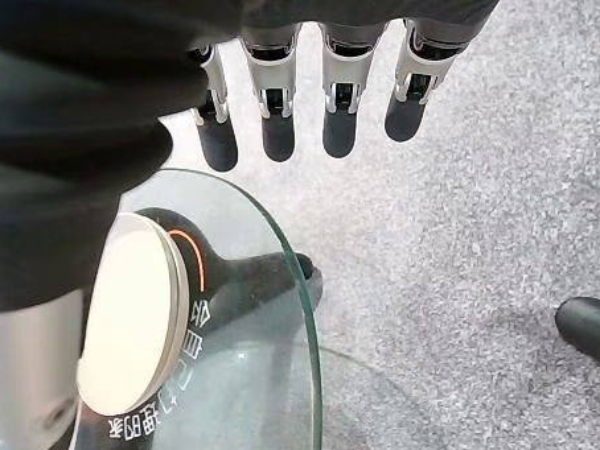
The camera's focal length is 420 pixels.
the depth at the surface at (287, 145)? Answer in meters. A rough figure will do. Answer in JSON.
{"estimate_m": 0.19}
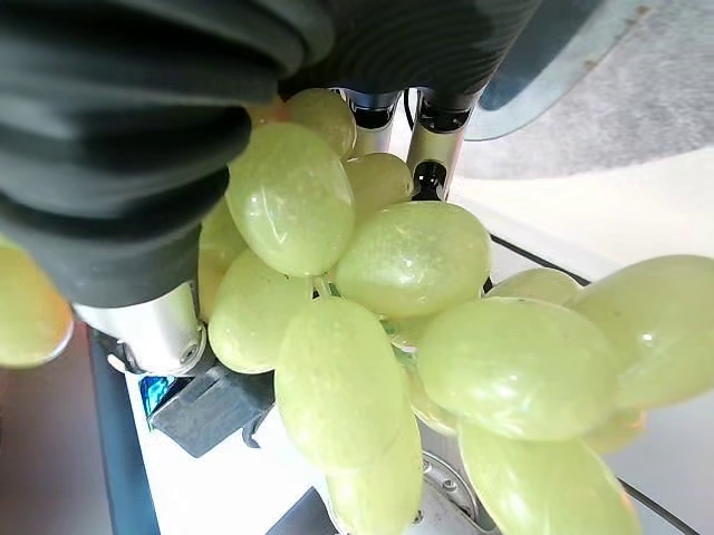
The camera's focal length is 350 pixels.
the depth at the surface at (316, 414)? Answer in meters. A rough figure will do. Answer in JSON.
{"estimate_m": 0.07}
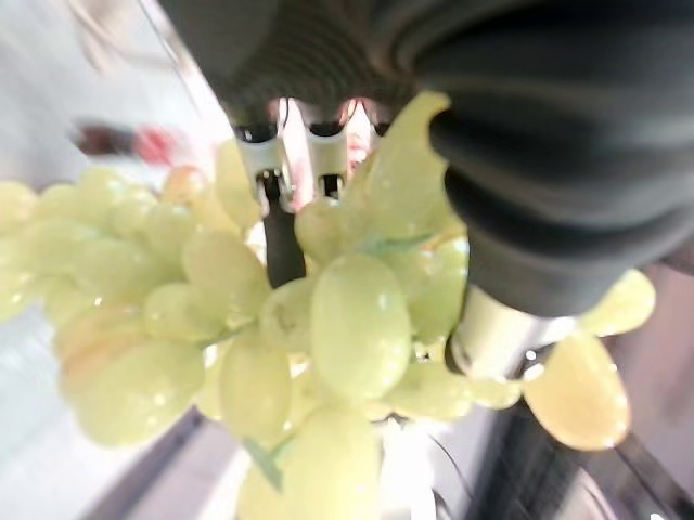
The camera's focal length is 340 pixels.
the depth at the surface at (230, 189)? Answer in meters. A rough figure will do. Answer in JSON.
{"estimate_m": 0.11}
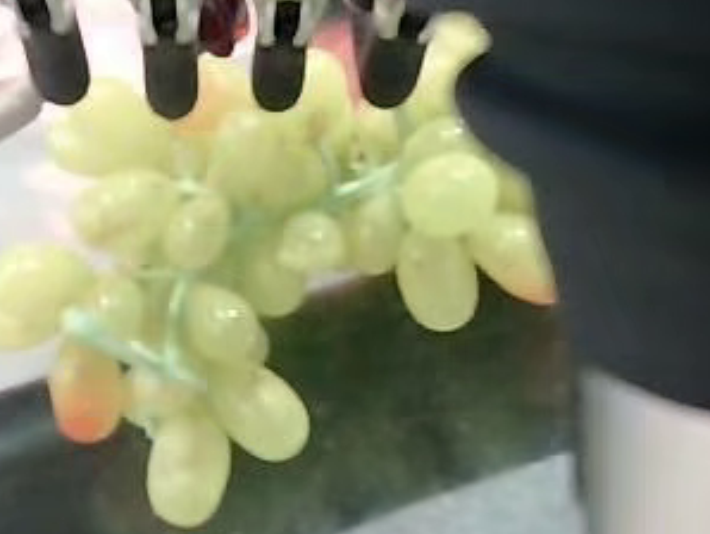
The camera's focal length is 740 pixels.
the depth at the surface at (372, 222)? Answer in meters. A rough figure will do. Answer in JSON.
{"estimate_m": 0.19}
